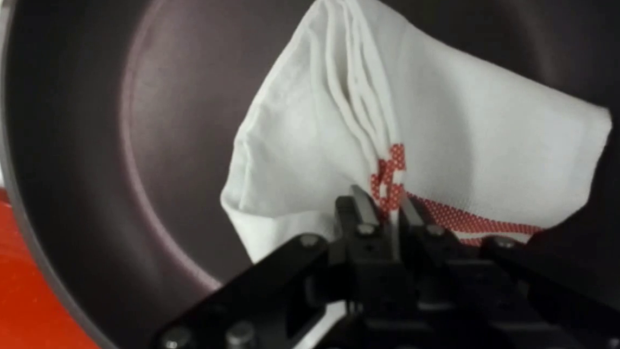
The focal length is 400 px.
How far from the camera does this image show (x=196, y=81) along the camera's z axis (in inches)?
9.22

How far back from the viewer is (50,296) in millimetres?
268

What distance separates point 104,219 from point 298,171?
13.8 centimetres

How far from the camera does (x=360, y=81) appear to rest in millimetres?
155

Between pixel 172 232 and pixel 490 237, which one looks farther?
pixel 172 232

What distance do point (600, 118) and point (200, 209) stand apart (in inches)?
8.45

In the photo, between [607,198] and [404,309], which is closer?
[404,309]

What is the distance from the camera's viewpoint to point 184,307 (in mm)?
245

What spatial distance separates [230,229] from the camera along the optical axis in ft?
0.81

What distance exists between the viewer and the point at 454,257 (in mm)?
116

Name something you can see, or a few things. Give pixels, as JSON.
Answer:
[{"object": "red-striped white towel", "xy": [437, 103]}]

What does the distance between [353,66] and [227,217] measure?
132 millimetres

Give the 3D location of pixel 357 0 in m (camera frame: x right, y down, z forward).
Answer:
(0.019, -0.069, 0.157)

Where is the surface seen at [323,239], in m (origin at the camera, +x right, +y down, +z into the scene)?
(0.004, 0.020, 0.122)

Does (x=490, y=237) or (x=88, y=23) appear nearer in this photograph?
(x=490, y=237)

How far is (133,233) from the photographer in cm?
24.7

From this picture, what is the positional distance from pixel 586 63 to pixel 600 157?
1.74 inches

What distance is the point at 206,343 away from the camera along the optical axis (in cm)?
8.2
